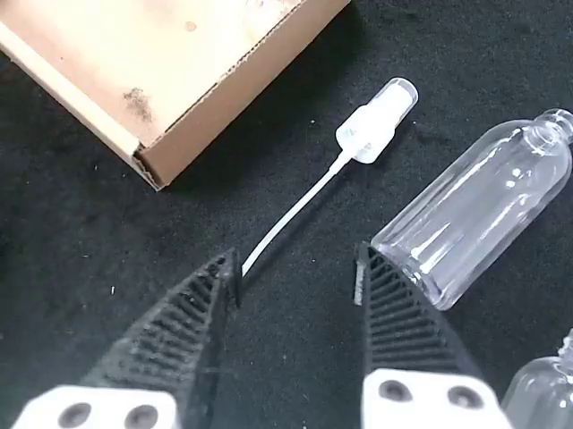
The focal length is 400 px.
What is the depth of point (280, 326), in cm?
18.4
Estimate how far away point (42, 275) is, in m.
0.184
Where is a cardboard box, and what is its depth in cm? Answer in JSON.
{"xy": [156, 75], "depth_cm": 20.7}
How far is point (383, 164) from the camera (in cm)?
20.3
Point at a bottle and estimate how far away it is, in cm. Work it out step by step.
Pixel: (458, 225)
Edges: (454, 163), (523, 229)
Apparent size = √((523 − 454)² + (229 − 163)²) = 95 px
Real size ≈ 4.3 cm
Distance = focal length × real size / apparent size = 400 × 4.3 / 95 = 18.1 cm
